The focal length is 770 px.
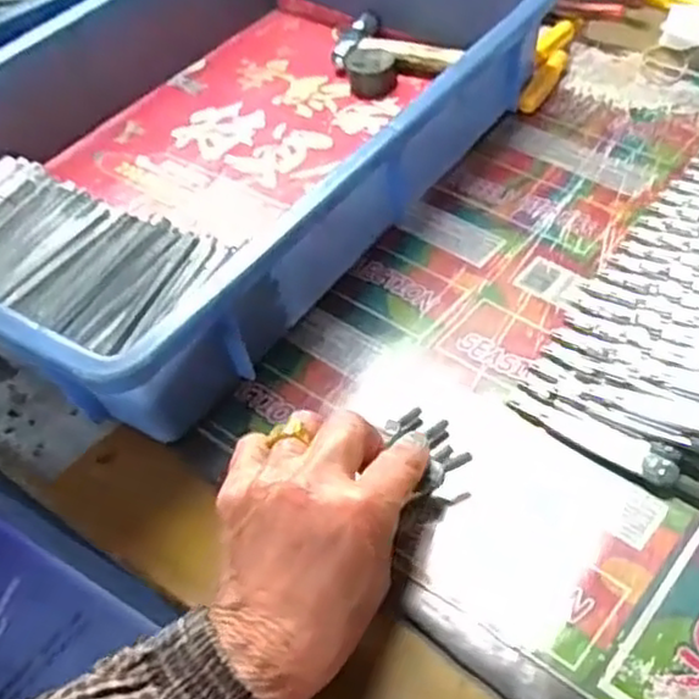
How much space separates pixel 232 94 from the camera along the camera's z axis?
2.123 feet

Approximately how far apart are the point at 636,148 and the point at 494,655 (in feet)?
1.271

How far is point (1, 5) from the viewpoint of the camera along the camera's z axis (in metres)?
0.621

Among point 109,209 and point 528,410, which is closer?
point 528,410

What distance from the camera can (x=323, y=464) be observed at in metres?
0.307

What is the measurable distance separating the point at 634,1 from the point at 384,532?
0.563m

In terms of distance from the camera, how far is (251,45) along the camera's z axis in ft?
2.262

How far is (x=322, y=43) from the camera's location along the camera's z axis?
68.2 cm

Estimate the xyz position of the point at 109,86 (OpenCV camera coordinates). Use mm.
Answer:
(-167, -188, 631)

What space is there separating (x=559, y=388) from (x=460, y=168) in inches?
8.31

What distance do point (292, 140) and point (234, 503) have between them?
13.84 inches

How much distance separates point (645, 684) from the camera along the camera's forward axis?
0.965 ft

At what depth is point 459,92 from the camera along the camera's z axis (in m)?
0.505

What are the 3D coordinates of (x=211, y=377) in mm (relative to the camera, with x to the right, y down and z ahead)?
(-67, 18, 422)

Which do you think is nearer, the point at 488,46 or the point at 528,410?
the point at 528,410

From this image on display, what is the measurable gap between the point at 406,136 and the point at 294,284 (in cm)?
11.3

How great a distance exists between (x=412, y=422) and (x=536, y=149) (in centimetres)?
26.1

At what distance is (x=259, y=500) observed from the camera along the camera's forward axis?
1.009ft

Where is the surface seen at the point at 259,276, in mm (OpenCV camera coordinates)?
(-41, -34, 415)

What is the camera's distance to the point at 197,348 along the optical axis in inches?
15.74
